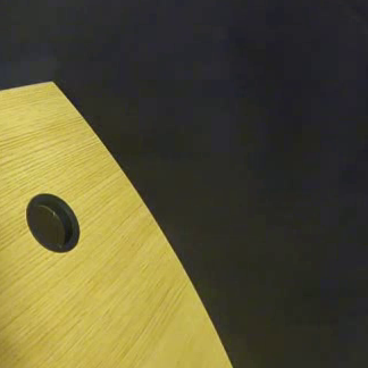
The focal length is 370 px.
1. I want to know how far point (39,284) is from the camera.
25.4 cm
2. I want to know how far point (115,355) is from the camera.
28.3 cm
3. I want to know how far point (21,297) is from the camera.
23.5 cm
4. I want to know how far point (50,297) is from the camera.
25.7 cm
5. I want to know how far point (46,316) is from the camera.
24.4 cm
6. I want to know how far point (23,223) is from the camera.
27.3 cm
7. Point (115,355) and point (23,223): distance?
15.6 cm
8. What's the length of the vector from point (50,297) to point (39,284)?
1.5 cm
